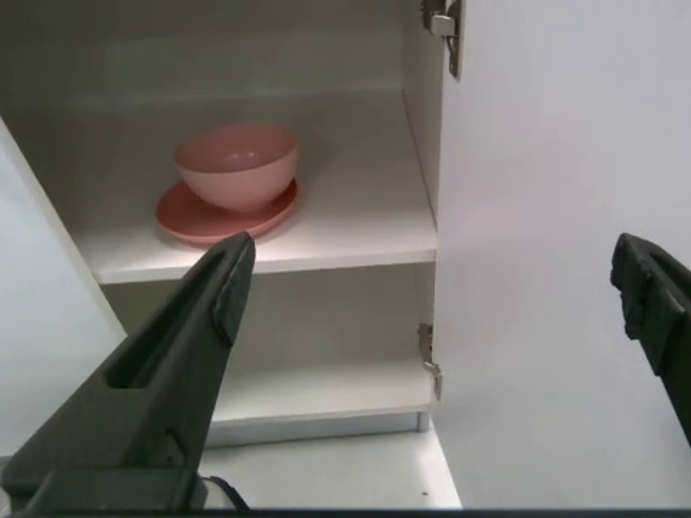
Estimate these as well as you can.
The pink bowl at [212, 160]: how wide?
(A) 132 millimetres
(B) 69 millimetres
A
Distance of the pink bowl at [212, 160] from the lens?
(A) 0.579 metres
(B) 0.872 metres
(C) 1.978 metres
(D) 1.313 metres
A
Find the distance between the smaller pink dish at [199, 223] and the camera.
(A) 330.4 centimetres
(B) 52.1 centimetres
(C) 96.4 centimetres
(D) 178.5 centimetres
B
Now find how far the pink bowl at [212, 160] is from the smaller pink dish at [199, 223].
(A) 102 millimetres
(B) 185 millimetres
A
